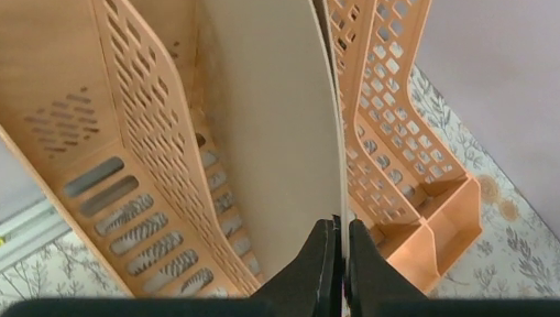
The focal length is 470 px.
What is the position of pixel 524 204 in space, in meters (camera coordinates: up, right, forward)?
(-0.061, 0.323, 0.586)

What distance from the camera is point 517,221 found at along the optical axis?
0.575 m

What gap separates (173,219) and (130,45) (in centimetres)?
23.3

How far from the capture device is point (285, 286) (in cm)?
8.9

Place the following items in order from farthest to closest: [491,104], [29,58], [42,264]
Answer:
[491,104] > [42,264] > [29,58]

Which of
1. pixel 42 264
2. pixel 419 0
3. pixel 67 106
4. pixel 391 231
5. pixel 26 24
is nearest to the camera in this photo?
pixel 26 24

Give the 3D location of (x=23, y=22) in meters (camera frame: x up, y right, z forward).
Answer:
(0.074, -0.138, 0.280)

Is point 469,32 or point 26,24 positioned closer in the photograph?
point 26,24

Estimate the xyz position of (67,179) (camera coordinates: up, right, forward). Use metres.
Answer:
(-0.020, -0.189, 0.459)

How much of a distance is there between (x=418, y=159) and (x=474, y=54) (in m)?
0.141

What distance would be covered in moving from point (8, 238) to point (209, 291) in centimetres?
18.5

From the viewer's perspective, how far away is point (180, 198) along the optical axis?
0.423 metres

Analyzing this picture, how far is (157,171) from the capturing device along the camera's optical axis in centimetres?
42.9

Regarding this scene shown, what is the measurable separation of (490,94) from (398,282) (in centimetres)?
52.3

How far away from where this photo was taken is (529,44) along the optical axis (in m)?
0.464

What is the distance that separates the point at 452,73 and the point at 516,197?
18.6 cm

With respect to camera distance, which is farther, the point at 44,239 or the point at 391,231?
the point at 391,231

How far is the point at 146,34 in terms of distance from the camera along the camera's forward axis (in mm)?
253

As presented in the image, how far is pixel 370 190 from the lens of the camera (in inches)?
19.73

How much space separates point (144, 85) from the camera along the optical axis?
0.308 meters

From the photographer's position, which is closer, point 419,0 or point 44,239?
point 419,0

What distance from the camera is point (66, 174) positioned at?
45.2 cm

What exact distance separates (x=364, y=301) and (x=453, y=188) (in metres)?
0.436
